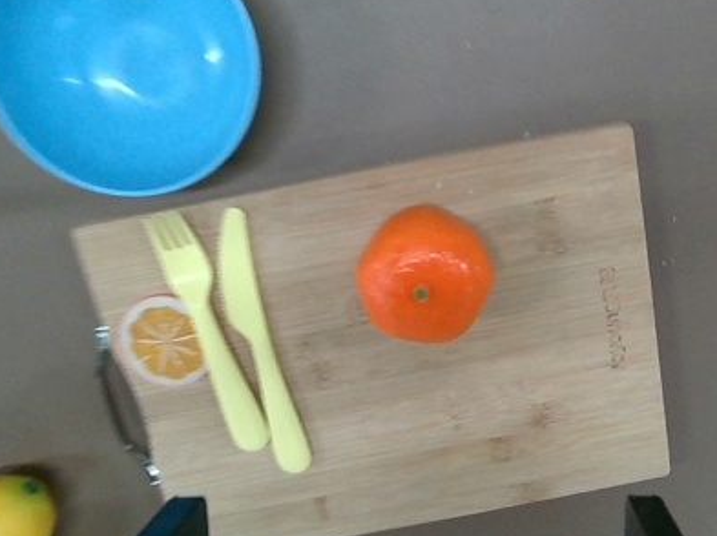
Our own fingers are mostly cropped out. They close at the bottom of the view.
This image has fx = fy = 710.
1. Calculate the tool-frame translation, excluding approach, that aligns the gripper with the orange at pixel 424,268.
left 1.0 centimeters, then up 3.2 centimeters
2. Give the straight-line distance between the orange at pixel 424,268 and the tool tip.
20.5 centimeters
